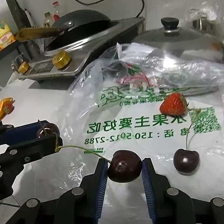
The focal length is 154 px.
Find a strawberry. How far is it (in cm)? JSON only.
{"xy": [173, 103], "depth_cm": 20.1}
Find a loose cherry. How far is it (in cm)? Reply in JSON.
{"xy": [186, 161], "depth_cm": 14.3}
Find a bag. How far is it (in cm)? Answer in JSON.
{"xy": [151, 121], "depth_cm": 22.3}
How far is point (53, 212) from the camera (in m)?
0.064
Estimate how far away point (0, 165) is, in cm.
8.2
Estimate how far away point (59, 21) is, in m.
0.436
